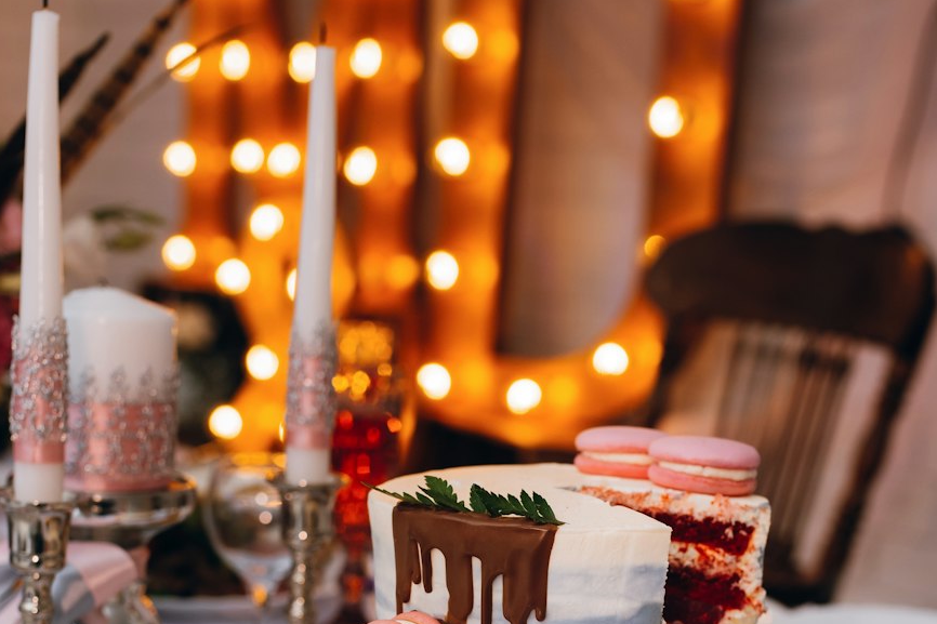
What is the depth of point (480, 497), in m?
0.756
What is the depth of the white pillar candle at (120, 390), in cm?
107.1
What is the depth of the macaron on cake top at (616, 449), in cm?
86.1
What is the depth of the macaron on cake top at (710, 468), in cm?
81.0
